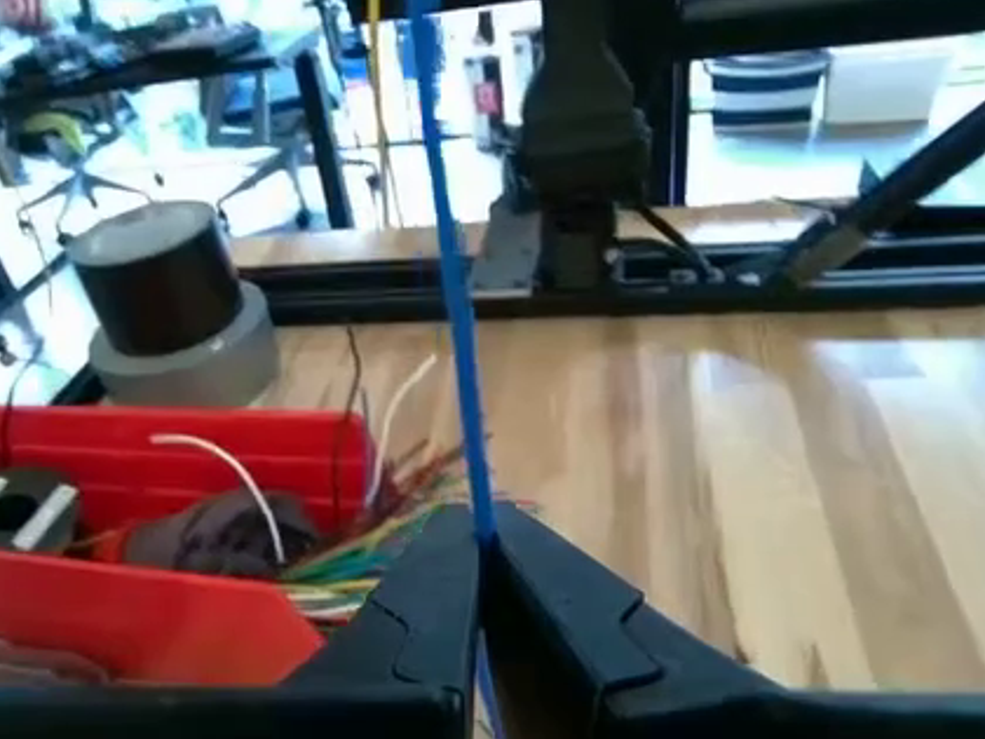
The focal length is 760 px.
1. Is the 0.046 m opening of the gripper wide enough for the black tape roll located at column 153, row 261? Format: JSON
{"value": false}
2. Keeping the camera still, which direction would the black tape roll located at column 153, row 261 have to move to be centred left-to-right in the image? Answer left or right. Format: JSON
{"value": "right"}
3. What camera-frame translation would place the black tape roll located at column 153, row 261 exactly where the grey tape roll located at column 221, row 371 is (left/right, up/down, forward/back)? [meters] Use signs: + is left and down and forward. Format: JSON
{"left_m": -0.035, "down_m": 0.068, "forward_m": 0.039}
